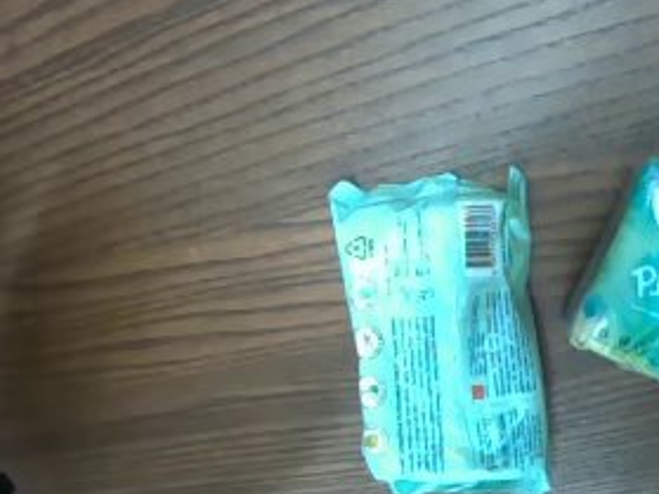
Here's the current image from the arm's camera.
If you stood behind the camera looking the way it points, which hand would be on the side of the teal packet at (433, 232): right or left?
right
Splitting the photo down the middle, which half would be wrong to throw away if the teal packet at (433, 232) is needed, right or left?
right
